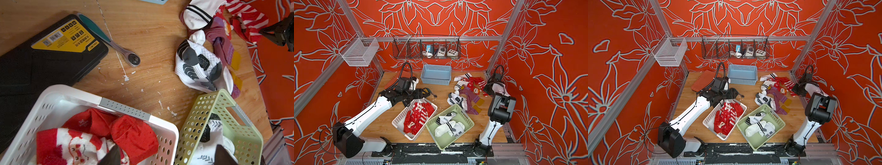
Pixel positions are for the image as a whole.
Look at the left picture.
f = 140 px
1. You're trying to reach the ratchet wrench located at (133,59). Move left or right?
left
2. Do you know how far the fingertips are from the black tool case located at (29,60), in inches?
9.6
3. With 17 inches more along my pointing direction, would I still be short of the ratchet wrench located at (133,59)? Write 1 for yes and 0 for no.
0
